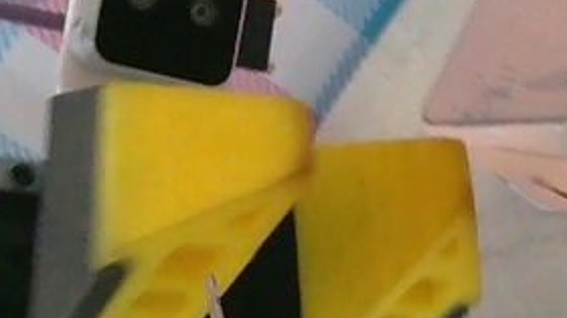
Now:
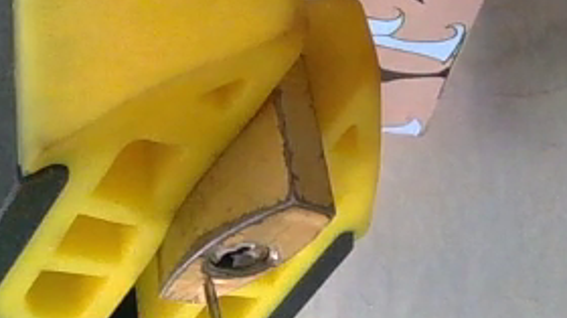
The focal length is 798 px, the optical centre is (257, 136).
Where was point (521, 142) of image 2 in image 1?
out of view
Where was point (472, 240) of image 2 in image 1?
out of view
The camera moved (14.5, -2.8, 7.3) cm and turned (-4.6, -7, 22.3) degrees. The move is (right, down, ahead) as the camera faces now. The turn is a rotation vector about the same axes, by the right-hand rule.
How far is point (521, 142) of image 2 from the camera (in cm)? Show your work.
In image 1: out of view, so can't triangulate
Depth ≈ 22.6 cm
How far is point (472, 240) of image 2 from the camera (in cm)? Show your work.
In image 1: out of view, so can't triangulate
Depth ≈ 24.4 cm
